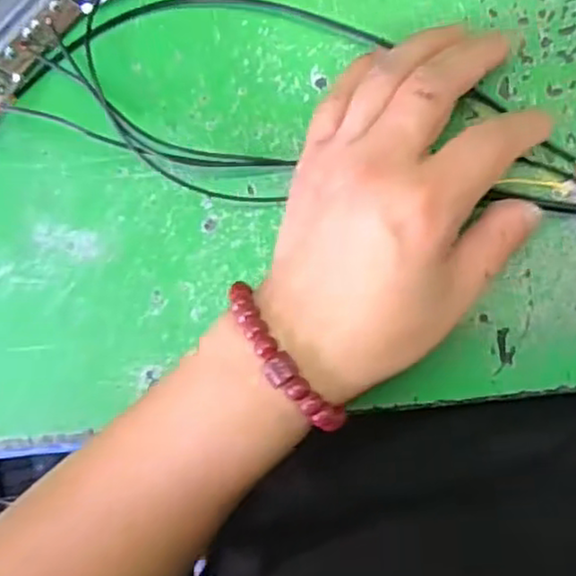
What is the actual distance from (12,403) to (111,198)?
10.7cm

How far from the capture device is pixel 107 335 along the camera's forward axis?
1.065ft

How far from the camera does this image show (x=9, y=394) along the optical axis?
1.126 feet

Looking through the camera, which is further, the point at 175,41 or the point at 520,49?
the point at 175,41

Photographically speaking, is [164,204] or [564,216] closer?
[564,216]

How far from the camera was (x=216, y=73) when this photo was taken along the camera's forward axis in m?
0.290

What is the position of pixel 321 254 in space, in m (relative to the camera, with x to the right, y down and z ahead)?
(0.012, -0.012, 0.244)

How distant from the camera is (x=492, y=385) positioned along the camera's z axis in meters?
0.291

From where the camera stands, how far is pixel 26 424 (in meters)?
0.344

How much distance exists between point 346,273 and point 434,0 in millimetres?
121

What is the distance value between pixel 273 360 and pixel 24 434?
0.519 ft

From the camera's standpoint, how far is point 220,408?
254mm

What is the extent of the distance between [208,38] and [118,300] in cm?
12.1

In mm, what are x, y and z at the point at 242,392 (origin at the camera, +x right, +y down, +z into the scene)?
(-15, 35, 251)

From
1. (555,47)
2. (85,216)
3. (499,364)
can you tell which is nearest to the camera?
(555,47)

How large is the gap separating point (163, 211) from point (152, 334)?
54mm

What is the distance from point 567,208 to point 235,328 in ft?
0.458

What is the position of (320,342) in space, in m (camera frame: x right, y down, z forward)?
(0.012, 0.018, 0.243)

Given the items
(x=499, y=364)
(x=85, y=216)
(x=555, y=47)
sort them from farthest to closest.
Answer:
(x=85, y=216) → (x=499, y=364) → (x=555, y=47)

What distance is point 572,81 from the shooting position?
25.9cm

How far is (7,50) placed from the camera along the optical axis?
0.301 m

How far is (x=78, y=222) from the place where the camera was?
0.319 meters

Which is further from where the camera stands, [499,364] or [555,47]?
[499,364]
